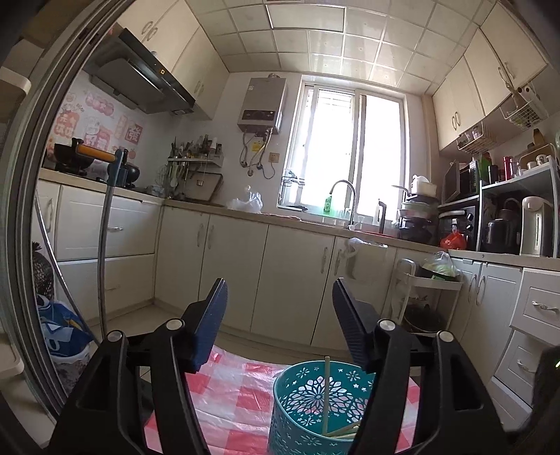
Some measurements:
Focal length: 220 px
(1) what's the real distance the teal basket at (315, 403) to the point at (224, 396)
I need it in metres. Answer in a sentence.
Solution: The distance is about 0.18 m.
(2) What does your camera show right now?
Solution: Your gripper's two dark fingers are open in front of a teal basket on a pink and white checked surface, with a kitchen of pale cabinets and a bright window behind.
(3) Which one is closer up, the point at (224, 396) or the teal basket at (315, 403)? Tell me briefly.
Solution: The teal basket.
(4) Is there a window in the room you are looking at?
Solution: Yes, there is a bright window above the counter.
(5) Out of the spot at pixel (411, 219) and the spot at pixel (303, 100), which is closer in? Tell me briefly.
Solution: Should be the spot at pixel (411, 219).
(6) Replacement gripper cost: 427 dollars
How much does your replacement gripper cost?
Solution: 427 dollars
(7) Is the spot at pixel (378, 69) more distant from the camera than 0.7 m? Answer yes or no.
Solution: Yes
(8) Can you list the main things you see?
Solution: Cabinets, window, range hood, wok, faucet, basket, checked cloth
